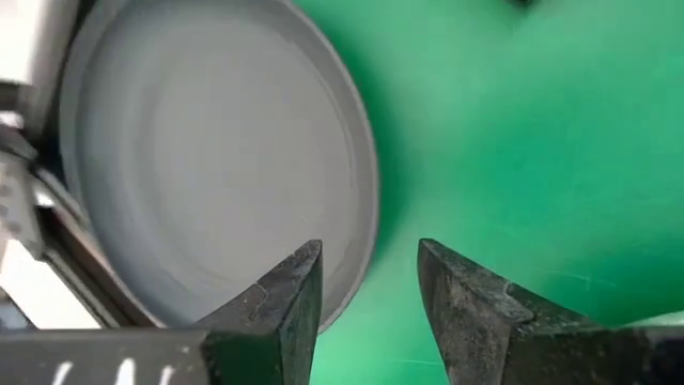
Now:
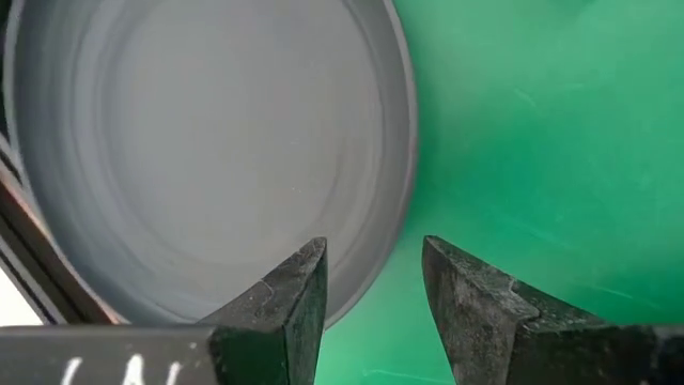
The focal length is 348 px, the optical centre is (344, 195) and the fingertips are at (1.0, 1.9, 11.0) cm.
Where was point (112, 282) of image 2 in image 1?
[166, 301]
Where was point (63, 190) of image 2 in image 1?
[113, 224]
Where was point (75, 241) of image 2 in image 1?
[130, 271]
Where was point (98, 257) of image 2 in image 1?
[150, 283]
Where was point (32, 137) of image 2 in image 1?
[89, 183]
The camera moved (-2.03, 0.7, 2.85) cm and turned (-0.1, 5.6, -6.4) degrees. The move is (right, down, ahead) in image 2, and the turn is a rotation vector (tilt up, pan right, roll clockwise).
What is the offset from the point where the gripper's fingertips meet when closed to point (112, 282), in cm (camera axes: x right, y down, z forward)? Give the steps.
Match in image 1: (166, 301)
Lens distortion: small
Without the rotation = (166, 301) rotated by (0.1, -5.6, 6.4) degrees = (109, 283)
Disparity in x = 109 − 112 = -3 px, too small to triangulate
Depth by eye ≈ 19.7 cm
Right of the camera ≈ -13.3 cm
Down from the camera ≈ 5.0 cm
From the fingertips = (right, down, depth) − fingertips = (-13.3, 5.0, 19.7) − (1.0, 1.9, 11.0) = (-14.3, 3.1, 8.7) cm
Between the fingers? no
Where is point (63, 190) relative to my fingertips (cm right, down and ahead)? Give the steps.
Match in image 1: (113, 224)
Lens distortion: small
Without the rotation = (113, 224) rotated by (0.1, -5.6, 6.4) degrees = (59, 196)
Disparity in y = 196 − 190 = 6 px, too small to triangulate
Depth by eye ≈ 19.7 cm
Right of the camera ≈ -16.2 cm
Down from the camera ≈ -0.3 cm
From the fingertips = (right, down, depth) − fingertips = (-16.2, -0.3, 19.7) − (1.0, 1.9, 11.0) = (-17.2, -2.2, 8.7) cm
Between the fingers? no
